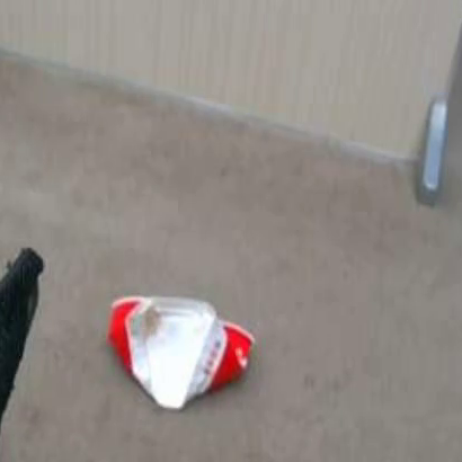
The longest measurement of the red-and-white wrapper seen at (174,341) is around 14.6 cm.
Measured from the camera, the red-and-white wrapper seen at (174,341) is 58.1 cm away.
